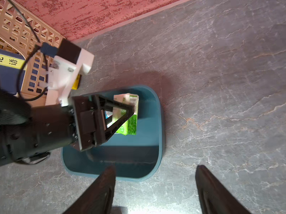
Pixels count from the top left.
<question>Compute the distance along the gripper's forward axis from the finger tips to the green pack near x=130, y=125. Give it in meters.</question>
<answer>The remaining forward travel before the fingers are even with the green pack near x=130, y=125 is 0.123 meters.</answer>
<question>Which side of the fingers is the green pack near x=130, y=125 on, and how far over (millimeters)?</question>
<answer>The horizontal offset in the image from the tool tip to the green pack near x=130, y=125 is 46 millimeters left.</answer>
